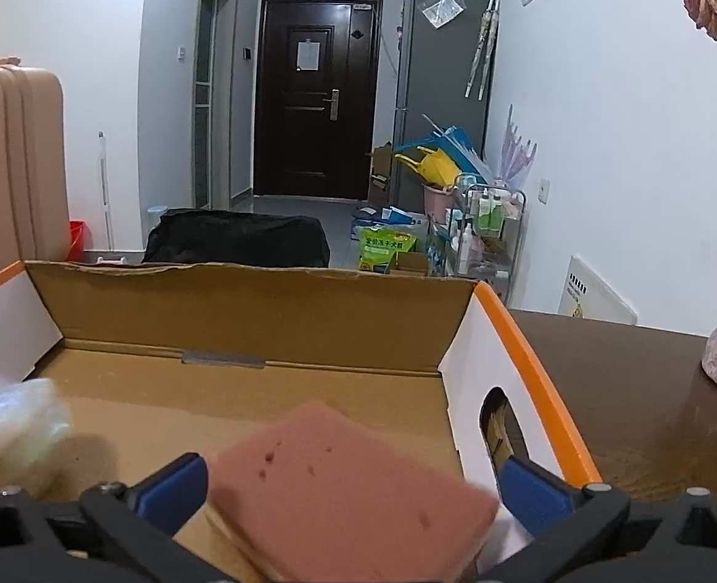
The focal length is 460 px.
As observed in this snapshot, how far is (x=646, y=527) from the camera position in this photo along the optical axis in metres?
0.069

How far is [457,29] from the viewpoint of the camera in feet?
7.898

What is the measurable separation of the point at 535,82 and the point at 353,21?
9.677ft

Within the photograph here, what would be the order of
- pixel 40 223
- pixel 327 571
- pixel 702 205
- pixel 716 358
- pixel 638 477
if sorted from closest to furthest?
pixel 327 571, pixel 638 477, pixel 716 358, pixel 40 223, pixel 702 205

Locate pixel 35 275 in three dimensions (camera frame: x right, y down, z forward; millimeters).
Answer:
(-236, -19, 278)

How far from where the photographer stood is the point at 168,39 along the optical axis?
2410mm

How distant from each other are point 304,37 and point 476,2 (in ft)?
7.279

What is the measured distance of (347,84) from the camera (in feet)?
13.742

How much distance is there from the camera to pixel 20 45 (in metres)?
2.020

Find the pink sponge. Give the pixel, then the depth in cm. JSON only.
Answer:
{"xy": [349, 510], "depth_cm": 13.9}

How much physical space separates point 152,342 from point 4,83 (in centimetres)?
27.8

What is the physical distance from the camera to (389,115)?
168.71 inches

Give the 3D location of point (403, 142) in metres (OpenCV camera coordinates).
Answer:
(0.271, -0.920, 2.714)

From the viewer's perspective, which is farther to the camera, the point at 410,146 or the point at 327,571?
the point at 410,146

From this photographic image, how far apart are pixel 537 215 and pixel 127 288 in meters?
1.606

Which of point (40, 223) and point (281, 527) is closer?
point (281, 527)

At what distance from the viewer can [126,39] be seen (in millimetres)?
2069

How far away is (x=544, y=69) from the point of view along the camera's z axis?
1.586m
